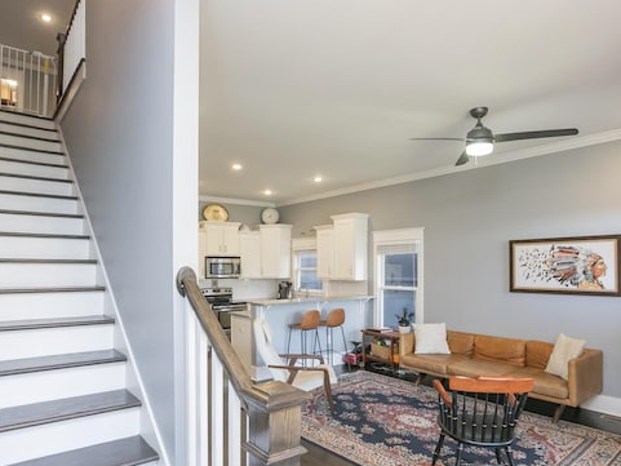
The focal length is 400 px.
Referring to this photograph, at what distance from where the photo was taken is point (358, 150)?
4.96m

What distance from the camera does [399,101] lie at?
3532 millimetres

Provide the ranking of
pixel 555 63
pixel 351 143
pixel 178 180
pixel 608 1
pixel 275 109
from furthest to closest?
pixel 351 143
pixel 275 109
pixel 555 63
pixel 608 1
pixel 178 180

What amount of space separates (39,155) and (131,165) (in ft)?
6.64

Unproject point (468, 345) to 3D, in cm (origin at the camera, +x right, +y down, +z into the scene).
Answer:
(201, 144, 523)

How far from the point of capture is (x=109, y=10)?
2798 millimetres

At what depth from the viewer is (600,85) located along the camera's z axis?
10.8ft

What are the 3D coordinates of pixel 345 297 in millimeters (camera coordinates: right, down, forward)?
(543, 1026, 6394)

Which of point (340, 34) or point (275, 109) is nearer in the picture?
point (340, 34)

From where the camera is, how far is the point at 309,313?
5606 mm

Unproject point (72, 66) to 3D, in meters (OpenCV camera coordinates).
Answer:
(-2.34, -1.63, 3.92)

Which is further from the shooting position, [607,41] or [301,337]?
[301,337]

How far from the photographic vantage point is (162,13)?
1.95 m

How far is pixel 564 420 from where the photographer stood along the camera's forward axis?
13.3 feet

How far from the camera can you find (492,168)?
5313 mm

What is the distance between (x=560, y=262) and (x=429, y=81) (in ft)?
9.19

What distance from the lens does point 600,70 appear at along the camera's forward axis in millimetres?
3045

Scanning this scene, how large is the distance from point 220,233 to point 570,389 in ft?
19.1

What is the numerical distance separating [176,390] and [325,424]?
2425 mm

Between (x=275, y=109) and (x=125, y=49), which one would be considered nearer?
(x=125, y=49)

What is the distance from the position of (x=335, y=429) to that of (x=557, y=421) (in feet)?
7.15

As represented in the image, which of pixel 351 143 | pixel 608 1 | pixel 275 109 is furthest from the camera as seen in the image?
pixel 351 143

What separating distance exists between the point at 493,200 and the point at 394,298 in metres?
2.15
